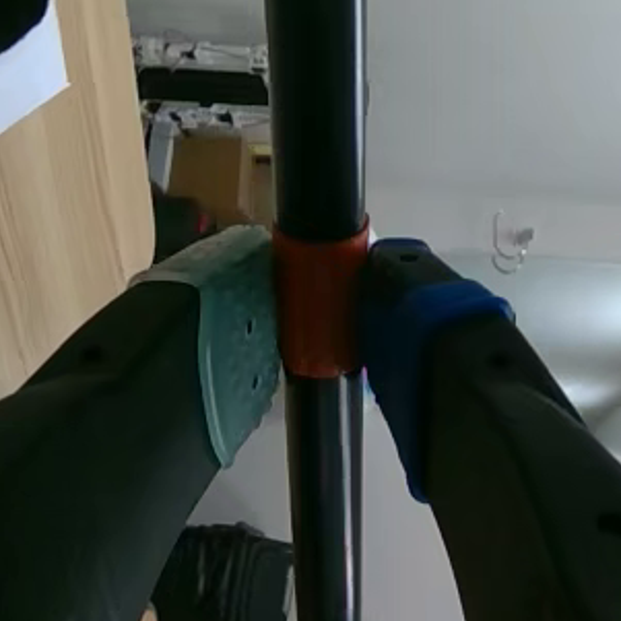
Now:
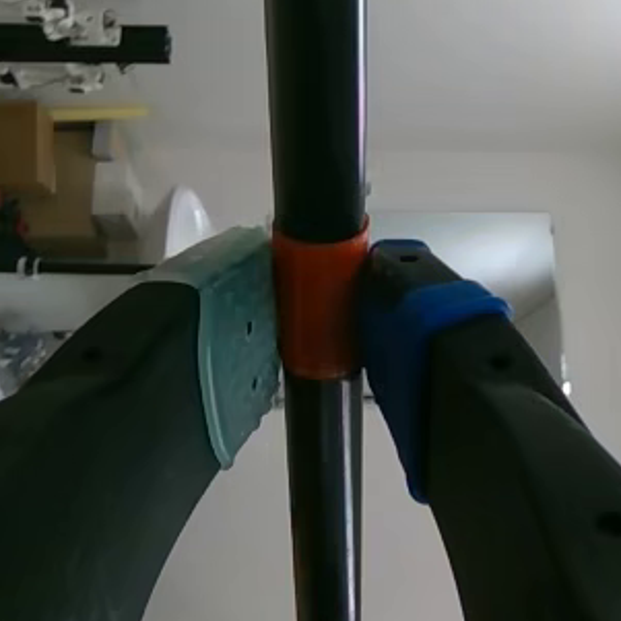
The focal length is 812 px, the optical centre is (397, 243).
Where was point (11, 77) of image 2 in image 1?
[228, 116]
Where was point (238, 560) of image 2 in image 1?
[384, 571]
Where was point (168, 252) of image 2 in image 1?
hidden
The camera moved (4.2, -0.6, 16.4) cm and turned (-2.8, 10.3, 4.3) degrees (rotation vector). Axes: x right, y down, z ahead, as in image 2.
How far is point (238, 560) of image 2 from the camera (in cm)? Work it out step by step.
Same point in image 1: (384, 571)
Lens distortion: small
With the camera's turn undone = (384, 571) rotated by (2.8, -10.3, -4.3) degrees = (261, 536)
Shift in y = 536 − 560 = -24 px
Pixels from centre = 536 − 243 = 293 px
Depth = (focal length × move down − pixels from centre × move ahead) ÷ shift = (812 × (-0.6) − 293 × 16.4) ÷ (-24) = (-487.2 − 4805.2) ÷ (-24) = -5292.4 ÷ (-24) = 220.5 cm
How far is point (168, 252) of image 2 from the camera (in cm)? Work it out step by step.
Same point in image 1: hidden, so can't triangulate
Estimated depth ≈ 204.5 cm
